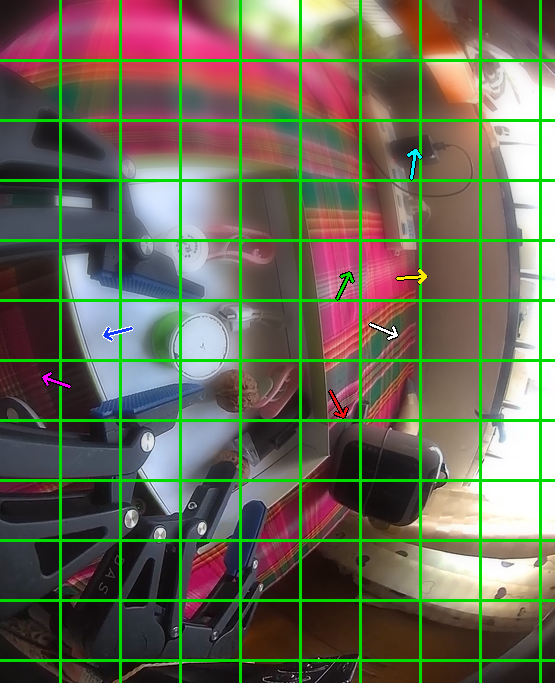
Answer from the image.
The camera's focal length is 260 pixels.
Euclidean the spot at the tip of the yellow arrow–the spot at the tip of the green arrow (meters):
0.314
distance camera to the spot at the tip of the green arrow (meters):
0.264
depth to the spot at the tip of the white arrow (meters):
0.386
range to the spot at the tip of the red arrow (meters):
0.297
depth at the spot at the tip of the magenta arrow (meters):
0.102
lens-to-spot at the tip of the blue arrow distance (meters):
0.122
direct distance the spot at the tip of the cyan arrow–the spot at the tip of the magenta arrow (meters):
0.458
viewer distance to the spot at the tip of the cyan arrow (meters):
0.248
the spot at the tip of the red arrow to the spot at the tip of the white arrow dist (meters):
0.177
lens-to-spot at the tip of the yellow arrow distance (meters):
0.457
